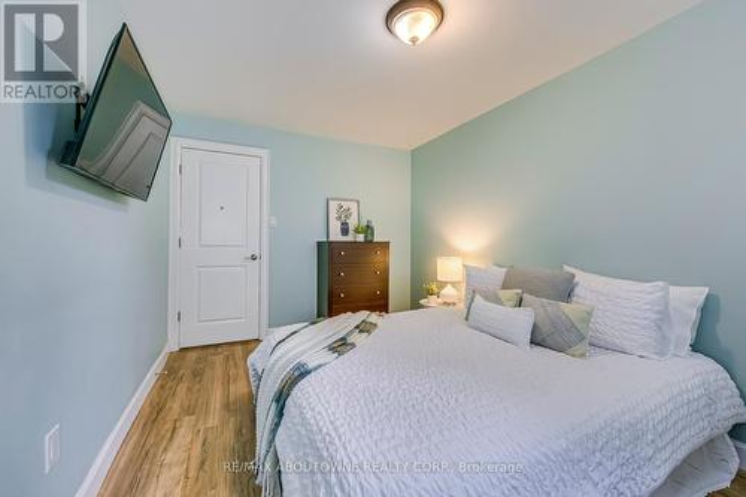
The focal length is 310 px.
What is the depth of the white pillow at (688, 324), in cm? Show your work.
Edges: (687, 286), (685, 354)
Actual size ≈ 36.0 cm
Size in pixels = √((687 − 685)² + (354 − 286)²) = 68 px
Distance = focal length × actual size / size in pixels = 310 × 36.0 / 68 = 164.1 cm
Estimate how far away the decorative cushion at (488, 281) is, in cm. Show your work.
Edges: (464, 271), (506, 271)
Actual size ≈ 33.8 cm
Size in pixels = 506 − 464 = 42 px
Distance = focal length × actual size / size in pixels = 310 × 33.8 / 42 = 249.5 cm
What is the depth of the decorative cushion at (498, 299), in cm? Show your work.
Edges: (466, 304), (523, 292)
Actual size ≈ 38.2 cm
Size in pixels = √((523 − 466)² + (304 − 292)²) = 58 px
Distance = focal length × actual size / size in pixels = 310 × 38.2 / 58 = 204.2 cm
